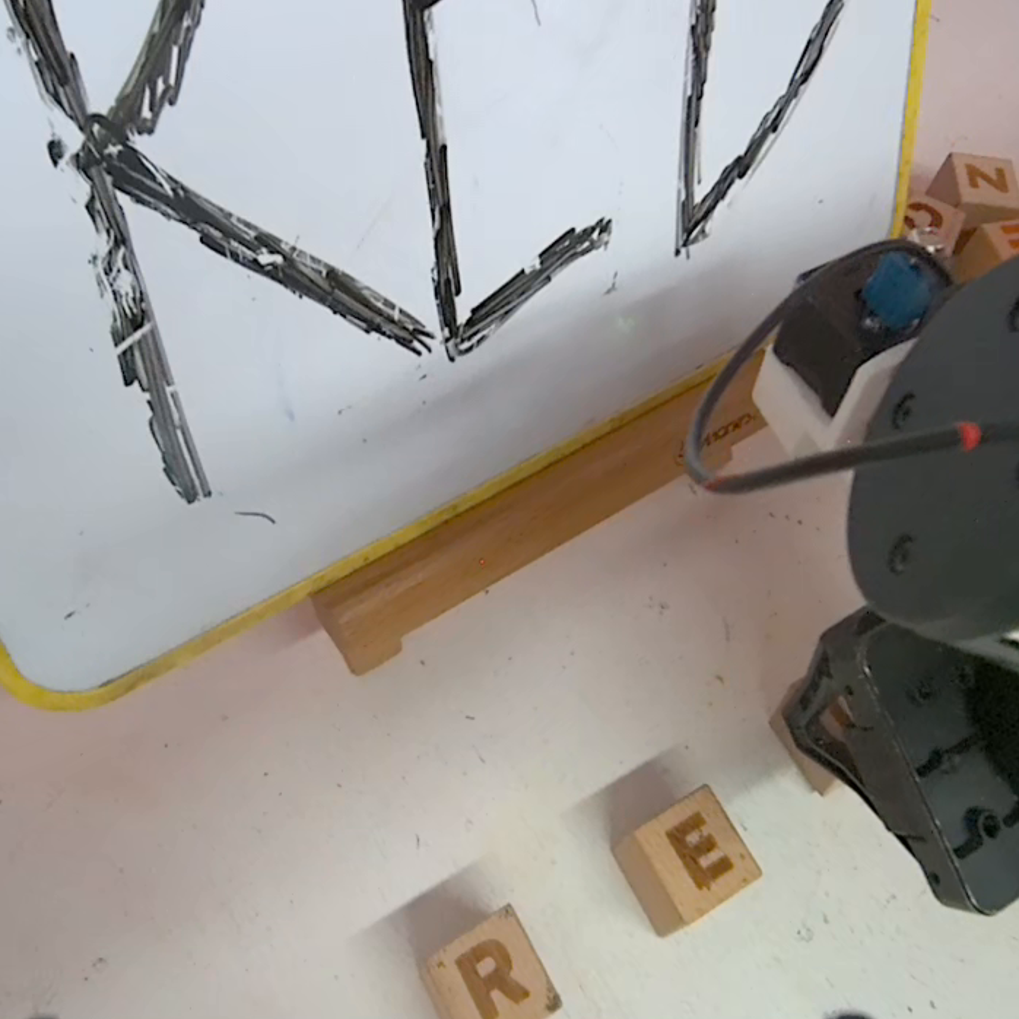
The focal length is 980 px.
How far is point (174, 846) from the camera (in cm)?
32.1
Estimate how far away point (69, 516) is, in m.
0.255
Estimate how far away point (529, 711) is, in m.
0.351
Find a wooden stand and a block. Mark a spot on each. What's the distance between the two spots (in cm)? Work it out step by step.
Wooden stand: at (618, 467), depth ≈ 34.3 cm
Block: at (491, 990), depth ≈ 28.4 cm
Offset across the image ≈ 15.2 cm
Depth offset = 34.3 - 28.4 = 5.9 cm
Total distance = √(offset across the image² + depth offset²) = √(15.2² + 5.9²) = 16.3 cm
